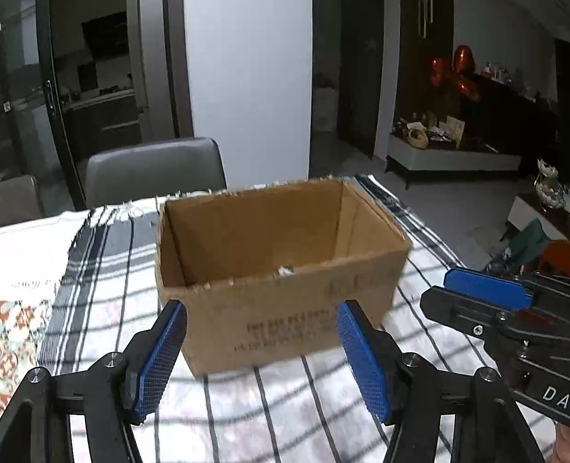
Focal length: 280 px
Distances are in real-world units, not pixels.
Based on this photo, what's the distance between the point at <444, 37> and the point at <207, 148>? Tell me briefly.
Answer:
101.8 inches or so.
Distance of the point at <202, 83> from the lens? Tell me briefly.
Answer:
The point at <202, 83> sits about 44.5 inches away.
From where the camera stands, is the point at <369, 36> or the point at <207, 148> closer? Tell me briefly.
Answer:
The point at <207, 148>, by the look of it.
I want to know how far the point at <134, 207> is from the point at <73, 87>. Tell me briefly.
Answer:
It comes to 137.1 inches.
